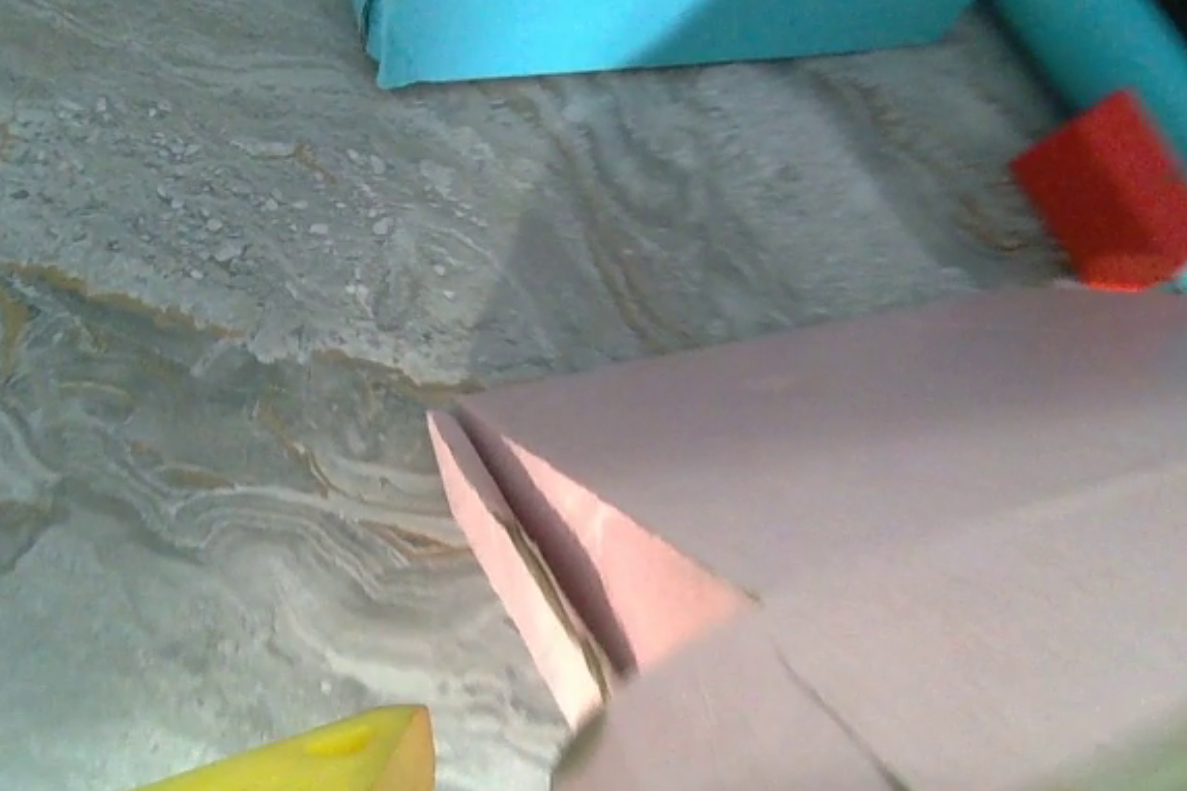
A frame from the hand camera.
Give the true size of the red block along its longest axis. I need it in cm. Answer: 6.1
